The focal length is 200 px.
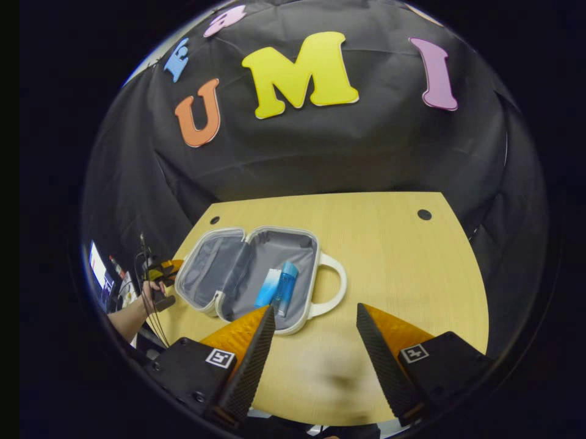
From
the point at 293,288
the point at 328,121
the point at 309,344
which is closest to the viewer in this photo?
the point at 309,344

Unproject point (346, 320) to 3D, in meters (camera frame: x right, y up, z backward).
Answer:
(0.117, -0.267, -0.372)

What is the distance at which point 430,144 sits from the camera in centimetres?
51.5

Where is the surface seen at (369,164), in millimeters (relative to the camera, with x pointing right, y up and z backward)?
(288, 241, -661)

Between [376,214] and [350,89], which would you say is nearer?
[350,89]

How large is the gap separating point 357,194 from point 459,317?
64.1 cm

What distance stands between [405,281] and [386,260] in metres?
0.10

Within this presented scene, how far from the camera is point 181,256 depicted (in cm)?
67.1

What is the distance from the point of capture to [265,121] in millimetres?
629

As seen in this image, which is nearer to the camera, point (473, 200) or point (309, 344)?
point (309, 344)

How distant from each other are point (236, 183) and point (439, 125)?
92.6 centimetres

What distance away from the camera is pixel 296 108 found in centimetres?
56.8

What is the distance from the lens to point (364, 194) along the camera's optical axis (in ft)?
2.44

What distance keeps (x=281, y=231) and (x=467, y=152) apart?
31.91 inches

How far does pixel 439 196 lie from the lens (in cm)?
62.7

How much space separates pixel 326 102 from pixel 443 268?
70.1 centimetres

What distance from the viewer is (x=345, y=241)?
571mm

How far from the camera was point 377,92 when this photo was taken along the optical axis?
443 mm

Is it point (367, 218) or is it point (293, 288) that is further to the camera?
point (367, 218)

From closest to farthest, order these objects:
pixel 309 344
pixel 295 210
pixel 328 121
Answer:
1. pixel 309 344
2. pixel 328 121
3. pixel 295 210

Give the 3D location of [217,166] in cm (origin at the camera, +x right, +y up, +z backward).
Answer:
(-37.2, 28.9, -84.4)

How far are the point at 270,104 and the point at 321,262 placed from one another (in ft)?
2.09

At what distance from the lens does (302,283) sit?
1.456 ft
